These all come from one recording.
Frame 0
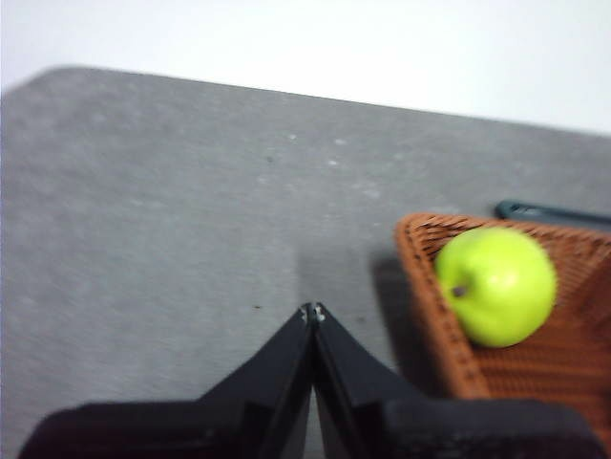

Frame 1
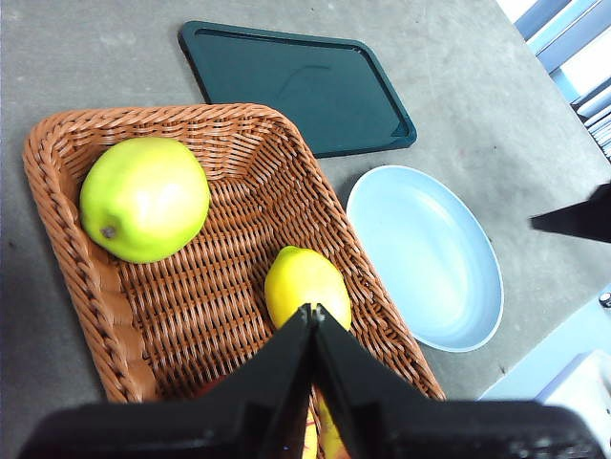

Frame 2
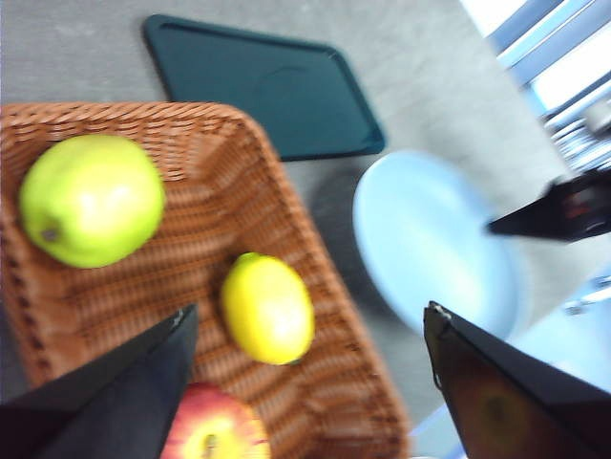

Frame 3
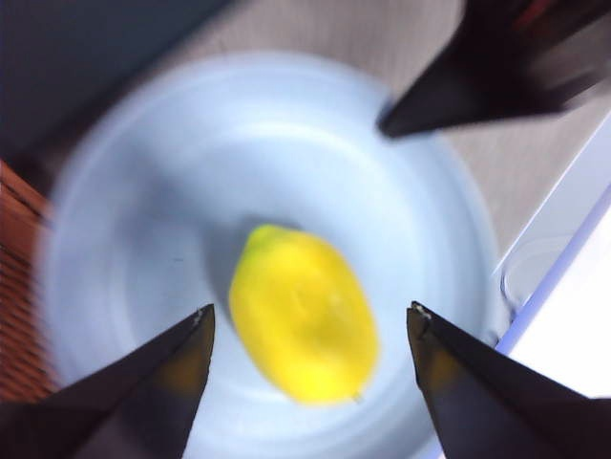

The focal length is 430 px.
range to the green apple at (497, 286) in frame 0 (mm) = 244
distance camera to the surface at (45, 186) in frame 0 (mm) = 385
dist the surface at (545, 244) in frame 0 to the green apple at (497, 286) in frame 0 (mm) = 113
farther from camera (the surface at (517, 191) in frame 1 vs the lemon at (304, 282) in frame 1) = surface at (517, 191) in frame 1
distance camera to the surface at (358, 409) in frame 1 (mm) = 71
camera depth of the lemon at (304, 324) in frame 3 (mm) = 208
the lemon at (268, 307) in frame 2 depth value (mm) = 284
